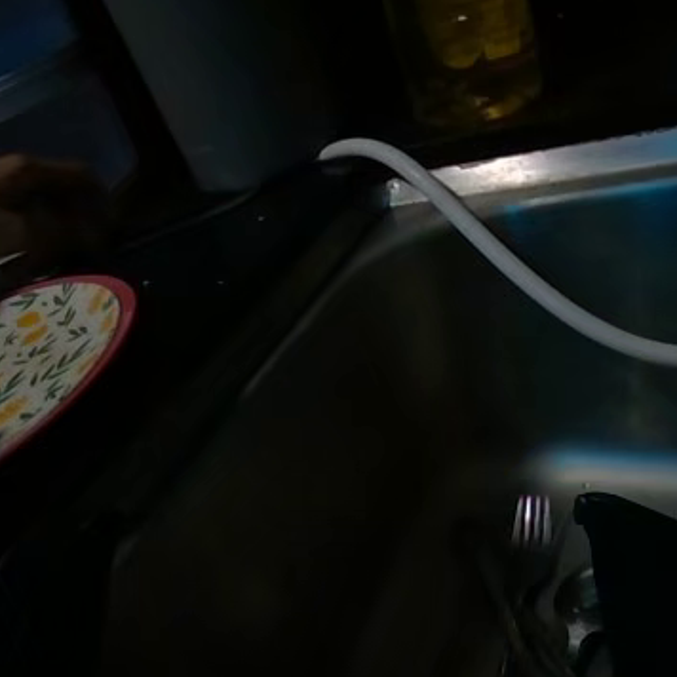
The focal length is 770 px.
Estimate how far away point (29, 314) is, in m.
0.404
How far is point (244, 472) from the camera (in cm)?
33.4
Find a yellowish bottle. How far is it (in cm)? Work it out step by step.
Position in the image: (457, 14)
Edges: (397, 48), (531, 28)
Size in the image = √((531 − 397)² + (48 − 28)²) = 135 px
Physical size ≈ 7.5 cm
Depth = focal length × physical size ÷ size in the image = 770 × 7.5 ÷ 135 = 42.8 cm
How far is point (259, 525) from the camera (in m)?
0.339
